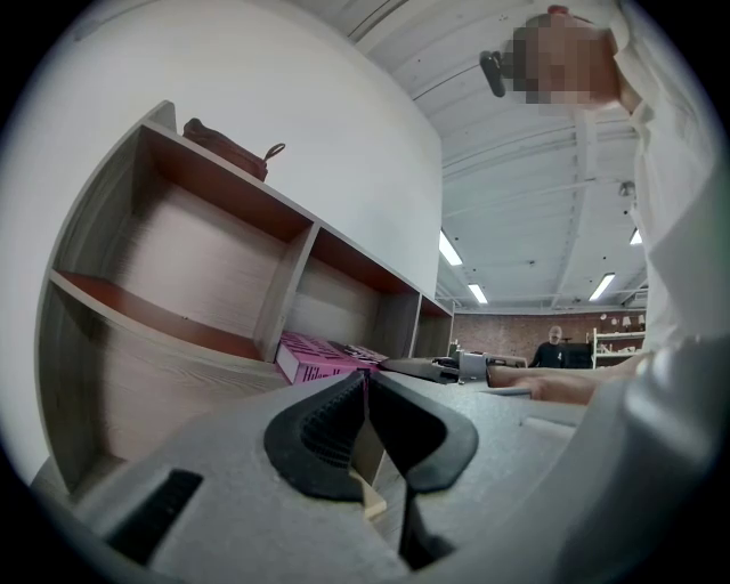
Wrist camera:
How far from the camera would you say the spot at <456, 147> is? I'd say 47.4 in.
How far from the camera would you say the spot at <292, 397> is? I'd say 2.9 in.
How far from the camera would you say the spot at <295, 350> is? I'd say 7.1 in.
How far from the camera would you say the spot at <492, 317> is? I'd say 159.2 in.
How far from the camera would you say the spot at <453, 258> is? I'd say 88.0 in.
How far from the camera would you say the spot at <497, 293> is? I'd say 146.6 in.
